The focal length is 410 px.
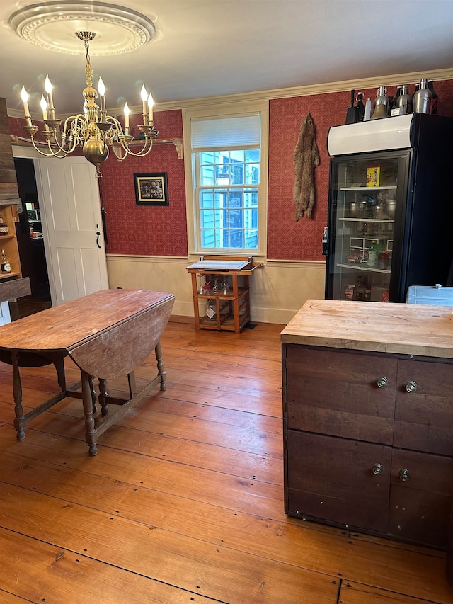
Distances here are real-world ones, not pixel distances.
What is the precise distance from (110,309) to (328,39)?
89.9 inches

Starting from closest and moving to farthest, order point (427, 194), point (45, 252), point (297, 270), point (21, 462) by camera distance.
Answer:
point (21, 462) → point (427, 194) → point (297, 270) → point (45, 252)

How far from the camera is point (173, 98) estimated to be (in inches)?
168

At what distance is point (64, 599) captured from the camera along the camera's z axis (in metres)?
1.48

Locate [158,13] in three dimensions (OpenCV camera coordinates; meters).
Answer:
(-0.37, -1.59, 2.26)

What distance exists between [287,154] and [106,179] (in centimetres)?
225

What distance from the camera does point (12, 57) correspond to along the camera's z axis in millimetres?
2887

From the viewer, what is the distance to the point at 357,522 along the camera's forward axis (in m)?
1.68

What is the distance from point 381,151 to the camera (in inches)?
121

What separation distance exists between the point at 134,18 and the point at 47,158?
3.23 m

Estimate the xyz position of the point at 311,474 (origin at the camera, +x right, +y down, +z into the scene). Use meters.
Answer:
(0.35, 0.71, 1.69)

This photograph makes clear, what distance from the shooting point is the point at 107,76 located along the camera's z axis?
11.0 ft

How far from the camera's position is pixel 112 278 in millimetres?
5332

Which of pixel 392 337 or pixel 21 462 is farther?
pixel 21 462

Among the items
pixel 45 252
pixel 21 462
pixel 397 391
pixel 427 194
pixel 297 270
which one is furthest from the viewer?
pixel 45 252

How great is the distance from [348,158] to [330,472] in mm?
2501

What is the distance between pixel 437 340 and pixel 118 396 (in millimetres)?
2232

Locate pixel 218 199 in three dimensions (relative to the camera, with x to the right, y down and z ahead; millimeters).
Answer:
(-92, -1162, 4645)

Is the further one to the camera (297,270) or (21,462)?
(297,270)

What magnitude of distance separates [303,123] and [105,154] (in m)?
2.39

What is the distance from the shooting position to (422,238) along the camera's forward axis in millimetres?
3152

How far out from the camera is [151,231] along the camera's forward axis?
494cm

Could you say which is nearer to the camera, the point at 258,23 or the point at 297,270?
the point at 258,23
